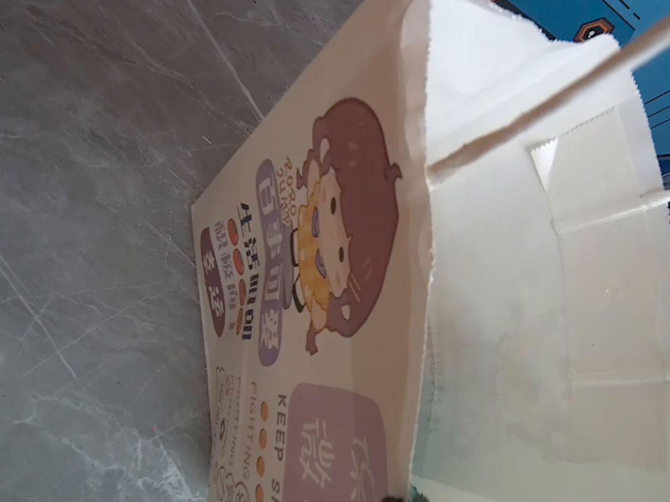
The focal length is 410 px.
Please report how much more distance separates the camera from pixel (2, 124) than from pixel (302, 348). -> 6.5 in
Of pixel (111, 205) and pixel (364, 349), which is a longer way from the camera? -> pixel (111, 205)
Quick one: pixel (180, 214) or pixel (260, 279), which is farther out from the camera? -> pixel (180, 214)
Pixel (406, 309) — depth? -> 3.7 in
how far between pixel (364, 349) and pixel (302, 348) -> 1.8 in
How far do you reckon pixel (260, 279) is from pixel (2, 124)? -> 8.9 in
